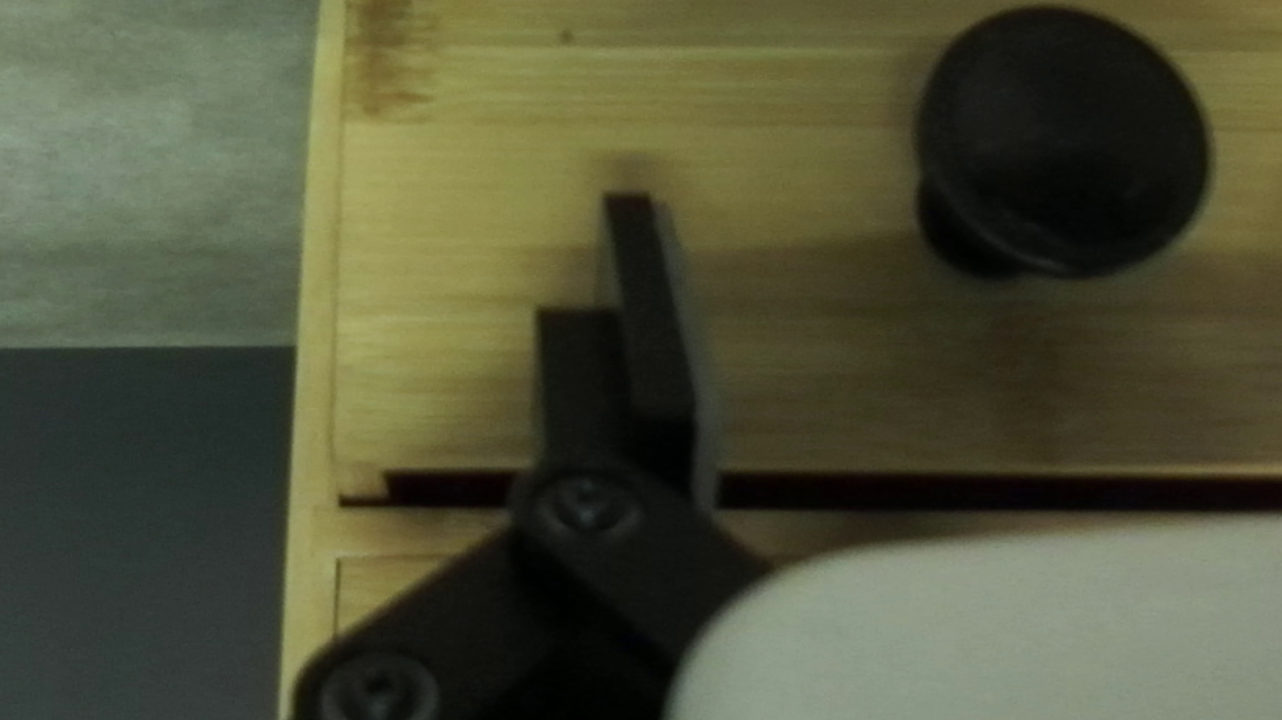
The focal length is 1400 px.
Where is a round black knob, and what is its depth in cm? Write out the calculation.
Position in the image: (1067, 140)
Endpoints: (915, 142), (1210, 142)
Span in the image = 1210 - 915 = 295 px
Actual span ≈ 3.2 cm
Depth = focal length * actual span / span in the image = 1400 * 3.2 / 295 = 15.2 cm
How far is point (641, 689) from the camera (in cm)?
10.1
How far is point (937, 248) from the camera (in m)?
0.163
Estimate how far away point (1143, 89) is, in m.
0.159
